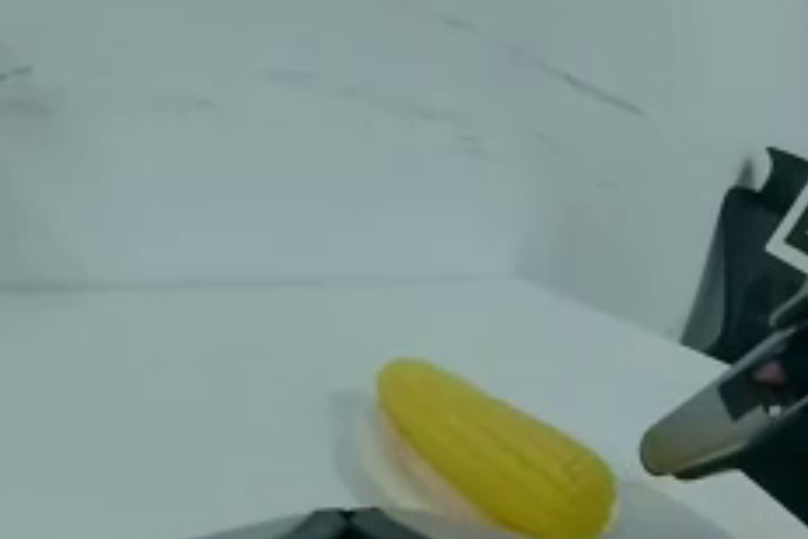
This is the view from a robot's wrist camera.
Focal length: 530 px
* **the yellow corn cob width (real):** 0.054 metres
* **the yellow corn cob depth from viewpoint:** 0.243 metres
